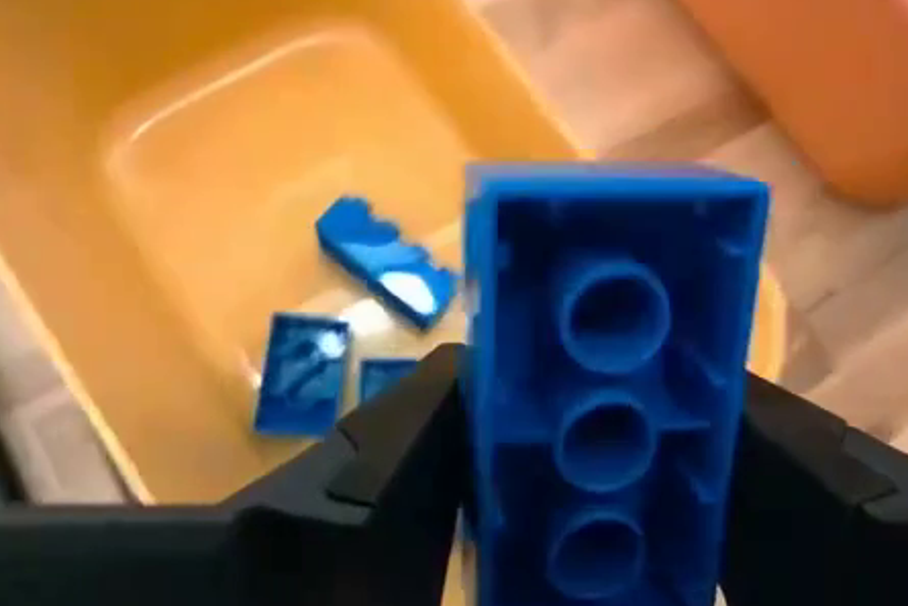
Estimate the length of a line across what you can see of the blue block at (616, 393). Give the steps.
Real span ≈ 3.2 cm
Edges: (466, 393), (743, 393)
Span in pixels = 743 − 466 = 277 px
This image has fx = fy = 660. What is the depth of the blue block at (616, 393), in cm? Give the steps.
Depth = focal length × real span ÷ span in pixels = 660 × 3.2 ÷ 277 = 7.6 cm
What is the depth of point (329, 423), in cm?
26.5
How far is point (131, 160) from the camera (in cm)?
29.8
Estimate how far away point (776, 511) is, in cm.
7.1
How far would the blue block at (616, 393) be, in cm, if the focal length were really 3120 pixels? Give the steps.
Depth = focal length × real span ÷ span in pixels = 3120 × 3.2 ÷ 277 = 36.0 cm
